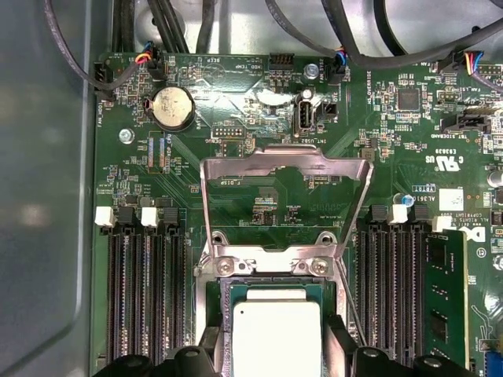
<question>Width of the chip at column 409, row 102 please.</question>
<answer>1.1cm</answer>
<question>distance camera the chip at column 409, row 102
(A) 62.4cm
(B) 31.8cm
(C) 8.3cm
(D) 16.3cm</question>
<answer>D</answer>
<question>Let me know the depth of the motherboard at column 421, row 257.
(A) 23.8cm
(B) 56.5cm
(C) 15.4cm
(D) 36.6cm</question>
<answer>C</answer>
